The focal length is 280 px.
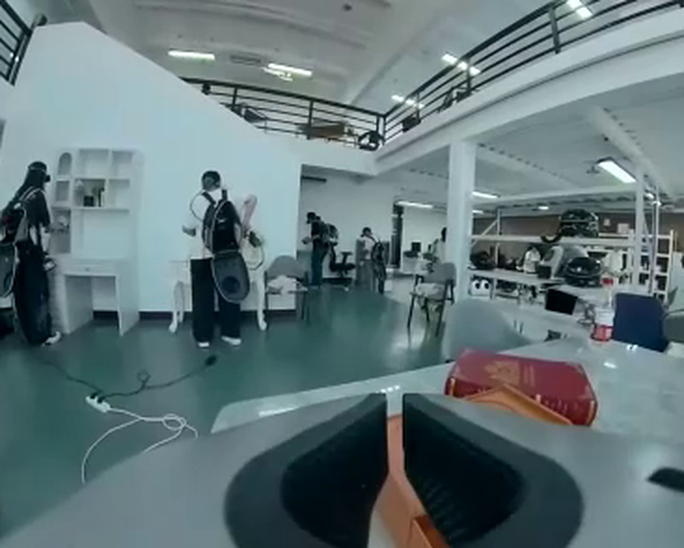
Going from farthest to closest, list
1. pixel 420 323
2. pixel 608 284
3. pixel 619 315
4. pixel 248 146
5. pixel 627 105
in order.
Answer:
pixel 420 323
pixel 248 146
pixel 627 105
pixel 619 315
pixel 608 284

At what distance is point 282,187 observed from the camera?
11.112 feet

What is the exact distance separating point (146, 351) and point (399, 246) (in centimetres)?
534.6

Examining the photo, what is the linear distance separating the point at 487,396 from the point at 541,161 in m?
5.195

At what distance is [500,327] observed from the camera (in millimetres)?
1078

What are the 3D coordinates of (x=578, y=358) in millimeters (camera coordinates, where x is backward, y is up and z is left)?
(-601, -250, -645)

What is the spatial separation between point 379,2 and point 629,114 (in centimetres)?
529.3

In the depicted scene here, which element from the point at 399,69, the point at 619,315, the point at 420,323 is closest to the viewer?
the point at 619,315

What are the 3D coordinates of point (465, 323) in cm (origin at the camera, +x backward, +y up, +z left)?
(-106.6, -20.8, -49.5)

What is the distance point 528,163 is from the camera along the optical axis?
4.067m

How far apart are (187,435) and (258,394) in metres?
0.561

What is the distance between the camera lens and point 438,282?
305.5 centimetres

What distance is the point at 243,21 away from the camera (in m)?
5.050

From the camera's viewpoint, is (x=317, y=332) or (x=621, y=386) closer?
(x=621, y=386)

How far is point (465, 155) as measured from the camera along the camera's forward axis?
9.973 feet

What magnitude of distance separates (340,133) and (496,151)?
3.034 metres

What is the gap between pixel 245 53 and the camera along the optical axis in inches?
235.16

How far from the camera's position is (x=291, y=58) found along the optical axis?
635.8 cm

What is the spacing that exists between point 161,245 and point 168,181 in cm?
70.7

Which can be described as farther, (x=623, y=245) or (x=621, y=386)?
(x=623, y=245)

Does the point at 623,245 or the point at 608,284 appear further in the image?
the point at 623,245

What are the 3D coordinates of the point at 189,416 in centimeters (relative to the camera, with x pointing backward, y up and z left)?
(-149.8, -82.2, 90.4)

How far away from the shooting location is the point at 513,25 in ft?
7.081
